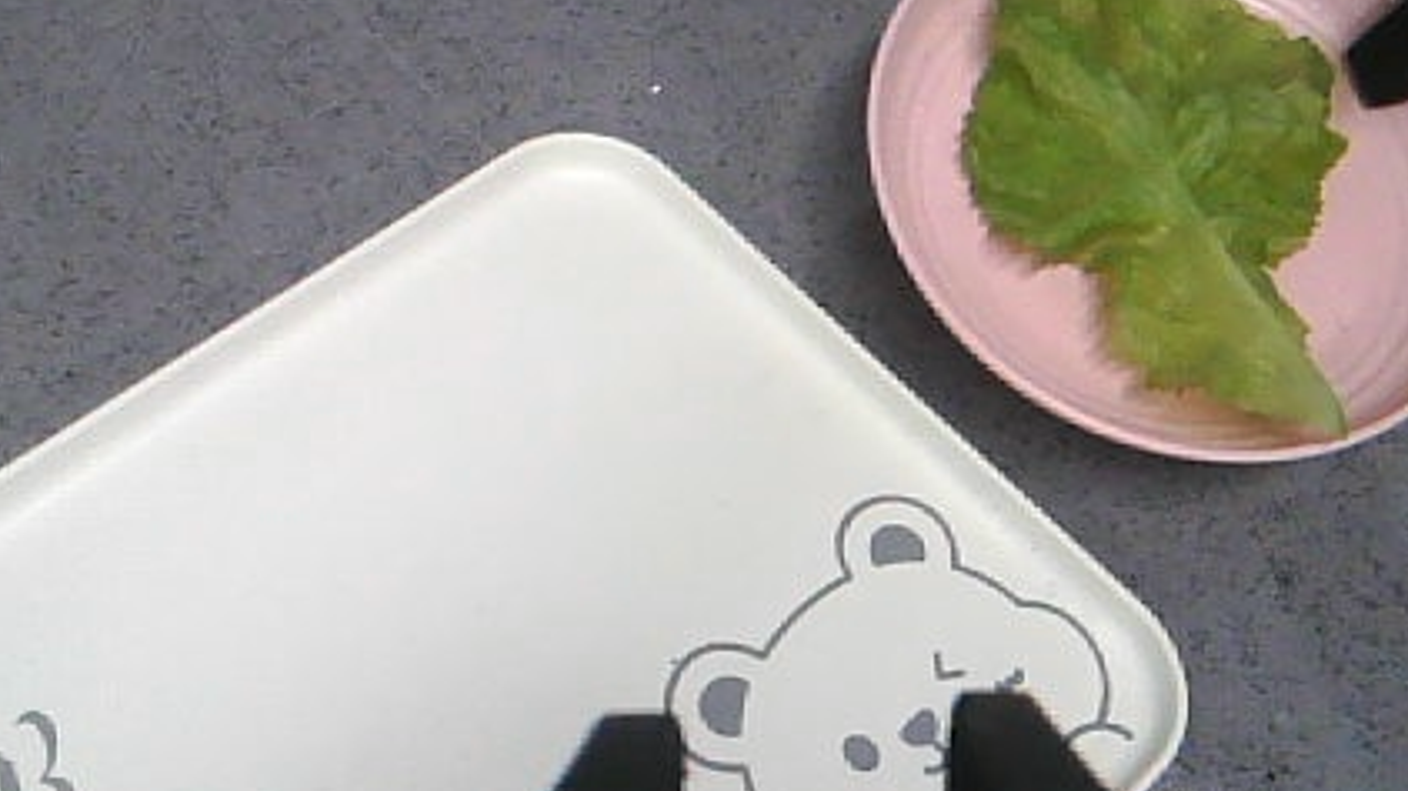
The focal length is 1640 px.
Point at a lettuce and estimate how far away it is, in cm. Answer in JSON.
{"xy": [1152, 148], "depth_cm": 50.7}
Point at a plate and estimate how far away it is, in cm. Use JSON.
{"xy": [1396, 282], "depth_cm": 53.4}
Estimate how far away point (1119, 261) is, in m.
0.51
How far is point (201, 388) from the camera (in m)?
0.45
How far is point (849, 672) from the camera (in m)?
0.44
